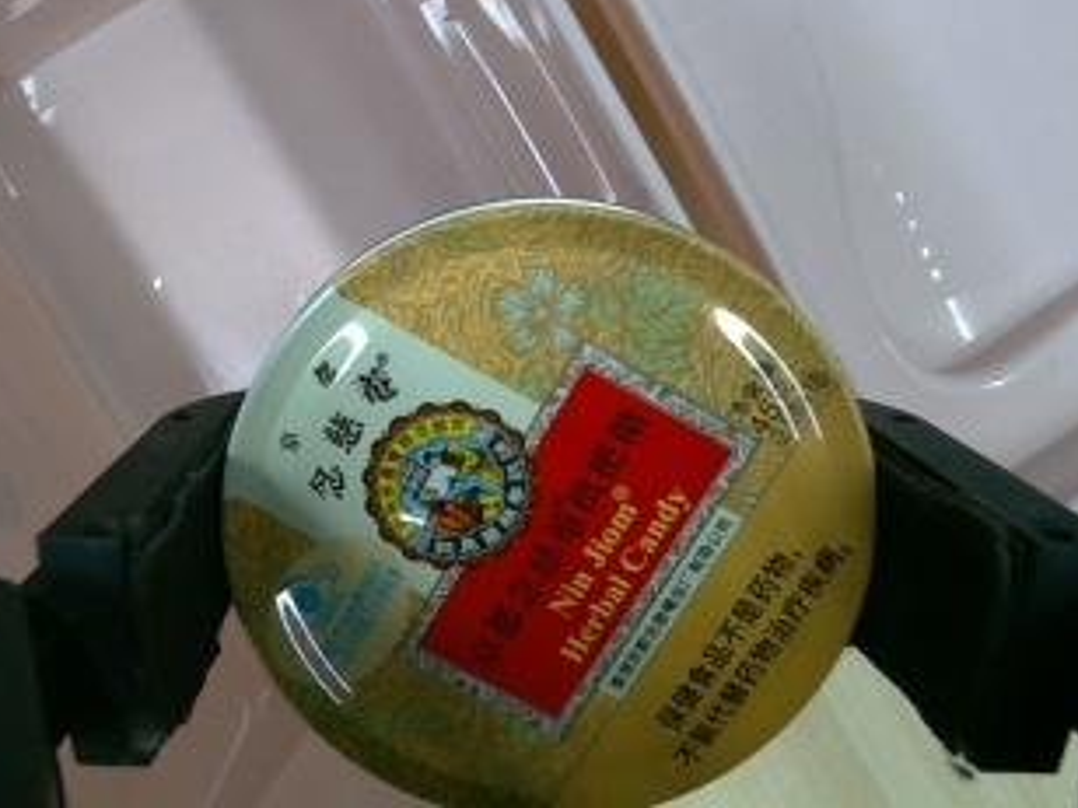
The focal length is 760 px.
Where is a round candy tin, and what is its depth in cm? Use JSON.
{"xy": [551, 477], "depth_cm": 7.0}
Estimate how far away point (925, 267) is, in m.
0.144
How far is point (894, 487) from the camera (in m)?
0.071
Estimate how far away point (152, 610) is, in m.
0.062
